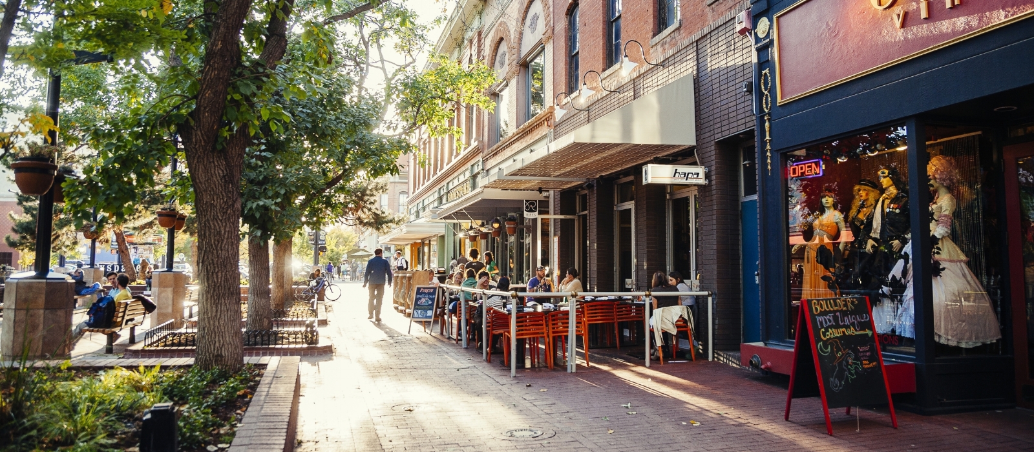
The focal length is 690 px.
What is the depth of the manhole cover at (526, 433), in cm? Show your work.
Edge pixels: (504, 433), (544, 433)
Actual size ~ 32.8 cm
Size in pixels = 544 - 504 = 40 px
Depth = focal length * actual size / size in pixels = 690 * 32.8 / 40 = 565.8 cm
